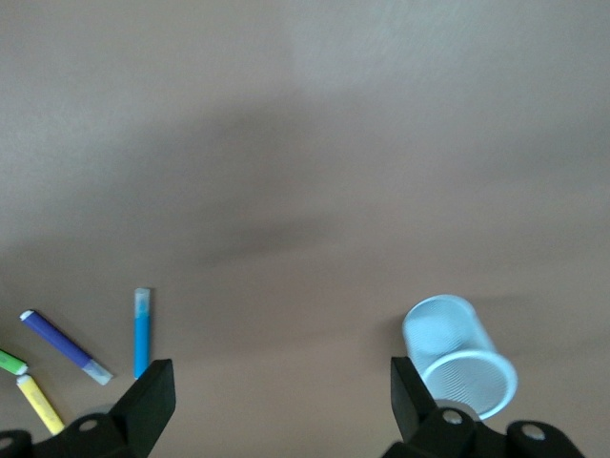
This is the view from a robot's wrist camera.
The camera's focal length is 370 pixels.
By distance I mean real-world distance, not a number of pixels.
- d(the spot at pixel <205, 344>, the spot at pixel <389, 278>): 241 millimetres.
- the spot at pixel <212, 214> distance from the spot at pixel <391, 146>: 196 millimetres.
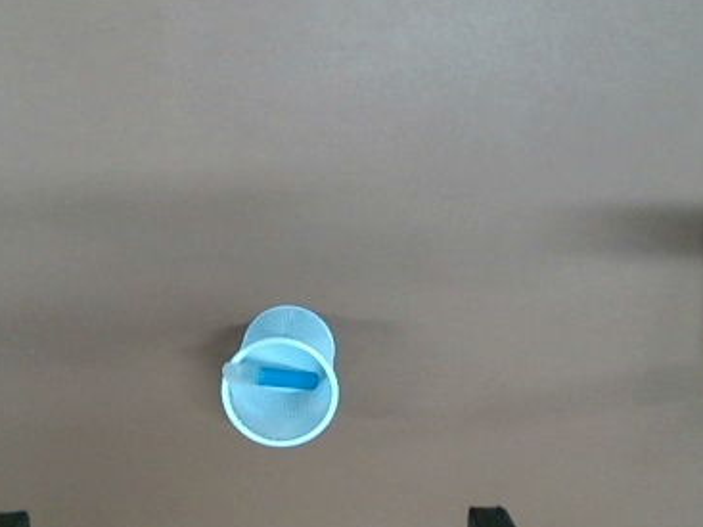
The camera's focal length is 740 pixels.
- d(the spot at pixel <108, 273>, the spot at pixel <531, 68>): 399 millimetres.
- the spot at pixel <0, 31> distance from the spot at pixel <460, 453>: 544 millimetres.
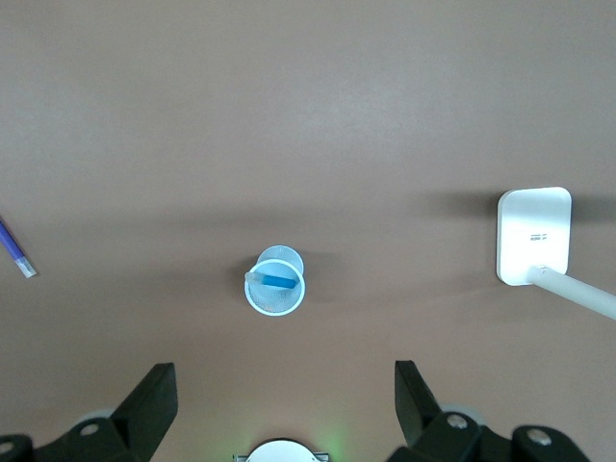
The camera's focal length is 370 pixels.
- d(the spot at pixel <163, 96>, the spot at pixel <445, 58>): 451 millimetres.
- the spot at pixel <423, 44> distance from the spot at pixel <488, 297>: 444 millimetres.
